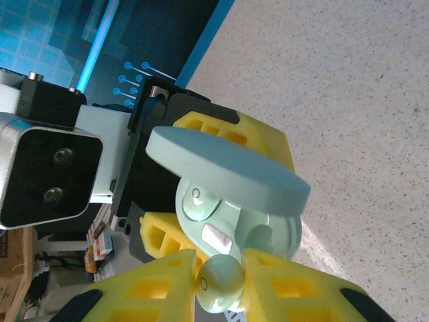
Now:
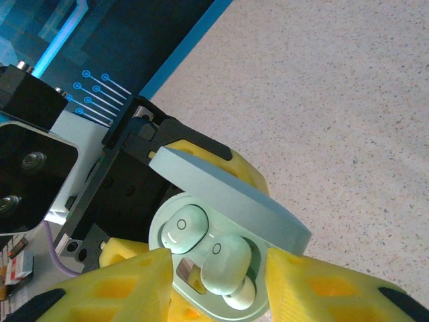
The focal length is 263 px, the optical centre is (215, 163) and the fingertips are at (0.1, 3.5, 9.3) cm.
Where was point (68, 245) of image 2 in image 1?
[119, 222]
